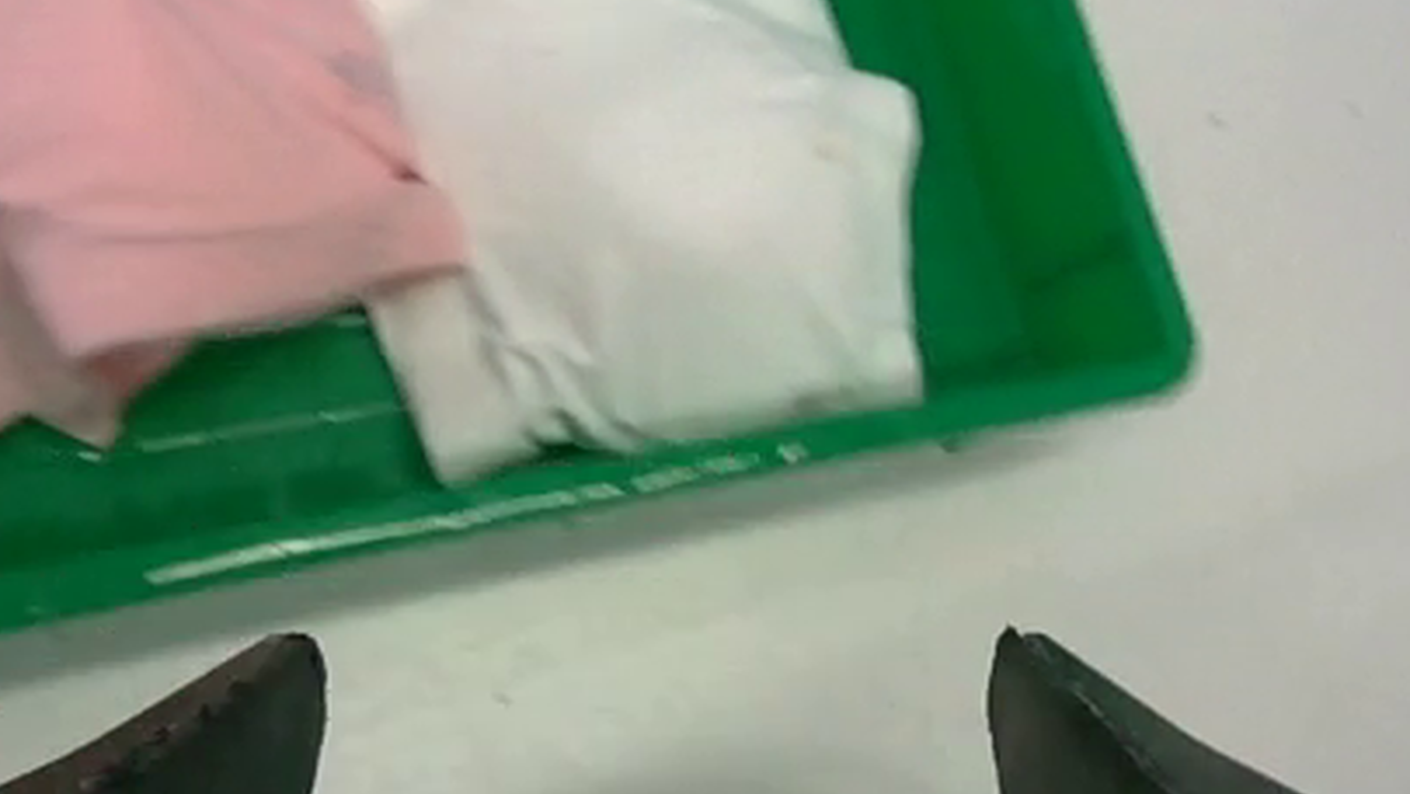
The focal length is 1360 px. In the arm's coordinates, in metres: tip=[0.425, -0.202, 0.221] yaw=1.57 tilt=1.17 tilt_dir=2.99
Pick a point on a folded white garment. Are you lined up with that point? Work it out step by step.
Folded white garment: pixel (645, 134)
Spot straight below the gripper: (405, 760)
Error right in the picture ≈ 0.045 m
Error up in the picture ≈ 0.162 m
Picture right, in the arm's axes = (cos(yaw), sin(yaw)) = (cos(1.57), sin(1.57)) = (0.001, 1.000)
Picture up, in the arm's axes = (-sin(yaw), cos(yaw)) = (-1.000, 0.001)
Move = error right · picture right + error up · picture up = 0.045 · (0.001, 1.000) + 0.162 · (-1.000, 0.001) = (-0.162, 0.045) m
New position = tip + move = (0.425, -0.202) + (-0.162, 0.045) = (0.263, -0.157) m
Length of the move = √((-0.162)² + 0.045²) = 0.168 m
Lined up (within 0.02 m)? 0.168 ≥ 0.02, so no
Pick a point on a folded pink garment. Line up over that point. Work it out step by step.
Folded pink garment: pixel (67, 64)
Spot straight below the gripper: (405, 760)
Error right in the picture ≈ -0.092 m
Error up in the picture ≈ 0.141 m
Picture right, in the arm's axes = (cos(yaw), sin(yaw)) = (cos(1.57), sin(1.57)) = (0.001, 1.000)
Picture up, in the arm's axes = (-sin(yaw), cos(yaw)) = (-1.000, 0.001)
Move = error right · picture right + error up · picture up = -0.092 · (0.001, 1.000) + 0.141 · (-1.000, 0.001) = (-0.141, -0.092) m
New position = tip + move = (0.425, -0.202) + (-0.141, -0.092) = (0.284, -0.294) m
Length of the move = √((-0.141)² + (-0.092)²) = 0.168 m
Lined up before moving (within 0.02 m)? 0.168 ≥ 0.02, so no
